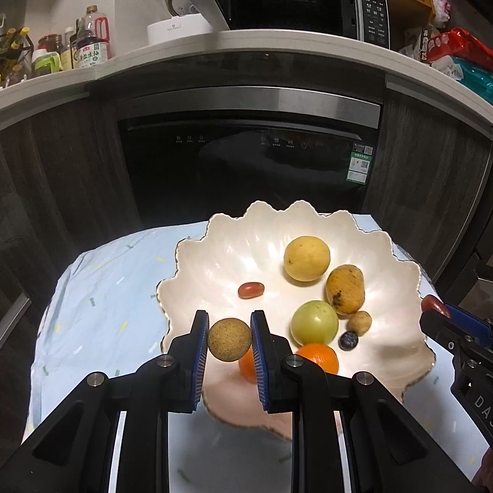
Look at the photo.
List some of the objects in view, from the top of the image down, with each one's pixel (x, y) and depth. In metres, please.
- black microwave: [191, 155], 0.484 m
- yellow round fruit: [306, 258], 0.248 m
- white scalloped bowl: [236, 270], 0.283 m
- green round fruit: [316, 321], 0.194 m
- dark blueberry: [349, 340], 0.206 m
- orange fruit: [321, 354], 0.171 m
- orange fruit: [246, 363], 0.179 m

